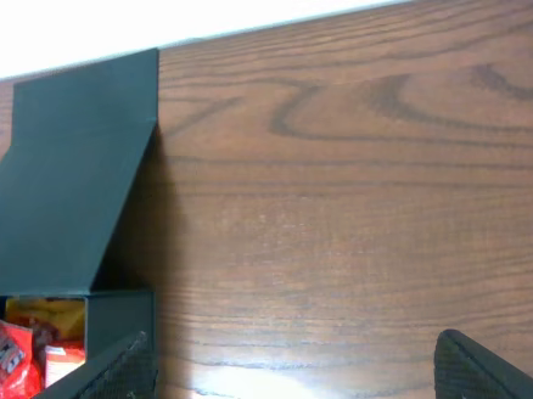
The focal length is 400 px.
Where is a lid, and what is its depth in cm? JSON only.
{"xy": [26, 247], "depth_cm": 34.4}
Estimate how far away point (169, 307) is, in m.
0.36
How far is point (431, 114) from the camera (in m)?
0.31
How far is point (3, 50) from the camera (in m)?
0.47
